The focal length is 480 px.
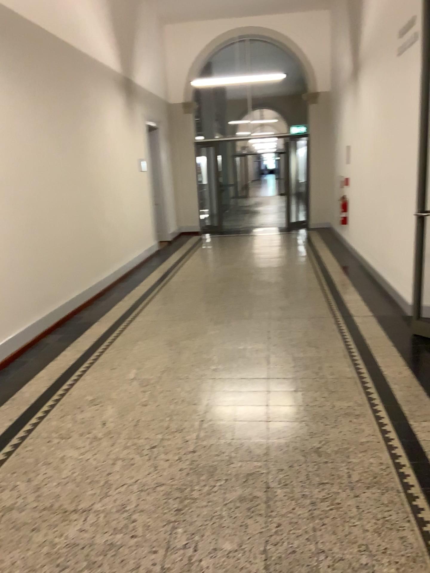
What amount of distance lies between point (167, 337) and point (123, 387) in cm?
104

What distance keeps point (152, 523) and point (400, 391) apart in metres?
1.86

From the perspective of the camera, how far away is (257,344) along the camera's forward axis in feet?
13.6

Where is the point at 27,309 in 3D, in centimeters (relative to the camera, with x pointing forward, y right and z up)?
(443, -174, -22)

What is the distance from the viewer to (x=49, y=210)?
4.90 m

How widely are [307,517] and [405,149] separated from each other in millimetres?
3543

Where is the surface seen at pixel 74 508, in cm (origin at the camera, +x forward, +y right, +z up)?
(223, -66, -104)

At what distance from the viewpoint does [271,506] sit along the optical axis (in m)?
2.17

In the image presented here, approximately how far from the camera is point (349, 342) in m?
4.04

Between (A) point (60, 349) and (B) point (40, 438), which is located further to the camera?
(A) point (60, 349)

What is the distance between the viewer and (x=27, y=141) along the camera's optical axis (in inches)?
175

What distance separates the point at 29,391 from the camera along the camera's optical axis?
347 centimetres

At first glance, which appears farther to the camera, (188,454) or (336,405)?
(336,405)

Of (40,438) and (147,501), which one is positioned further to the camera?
(40,438)

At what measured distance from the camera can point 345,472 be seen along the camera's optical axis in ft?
7.75

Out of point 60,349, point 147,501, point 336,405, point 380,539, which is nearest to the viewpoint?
point 380,539

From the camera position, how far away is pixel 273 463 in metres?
2.47

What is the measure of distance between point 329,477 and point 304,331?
2.13 meters

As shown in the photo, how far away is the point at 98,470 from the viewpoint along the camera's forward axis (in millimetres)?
2506

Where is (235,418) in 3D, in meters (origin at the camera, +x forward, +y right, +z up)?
(2.94, 0.12, -0.82)

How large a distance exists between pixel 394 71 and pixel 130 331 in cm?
364

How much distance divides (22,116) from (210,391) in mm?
3024

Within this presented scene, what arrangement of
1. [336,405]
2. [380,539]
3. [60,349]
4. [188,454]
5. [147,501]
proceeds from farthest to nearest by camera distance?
[60,349] > [336,405] > [188,454] > [147,501] > [380,539]
